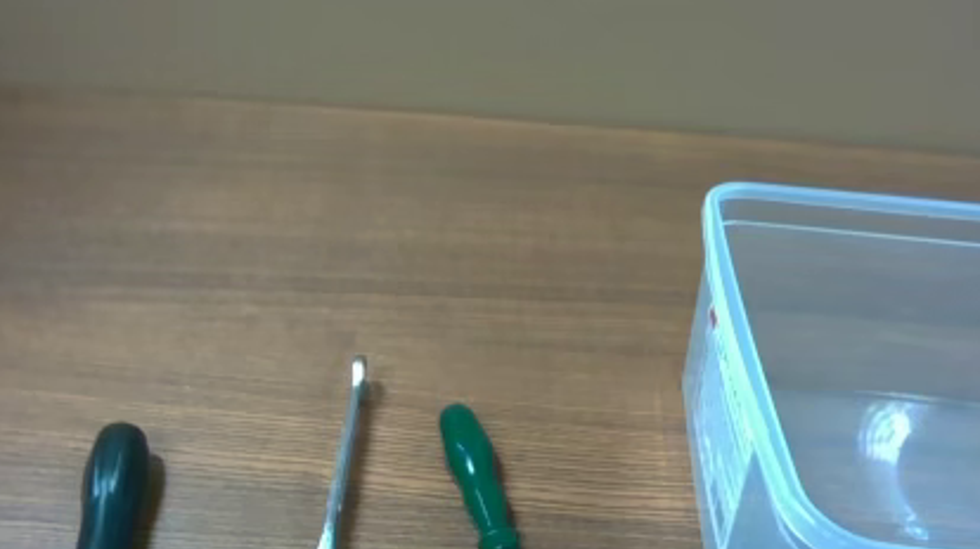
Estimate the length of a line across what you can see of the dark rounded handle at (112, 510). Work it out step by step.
Physical span ~ 1.9 cm
Opposite edges: (84, 505), (140, 515)
Span in pixels = sqrt((140 - 84)**2 + (515 - 505)**2) = 57 px
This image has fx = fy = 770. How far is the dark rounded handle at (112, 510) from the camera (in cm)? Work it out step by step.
Distance from the camera = focal length * physical span / span in pixels = 770 * 1.9 / 57 = 25.7 cm
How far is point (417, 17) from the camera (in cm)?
56.0
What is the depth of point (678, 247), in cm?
46.2
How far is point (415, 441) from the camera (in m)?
0.33
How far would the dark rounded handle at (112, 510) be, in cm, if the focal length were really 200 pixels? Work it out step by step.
Distance from the camera = focal length * physical span / span in pixels = 200 * 1.9 / 57 = 6.7 cm
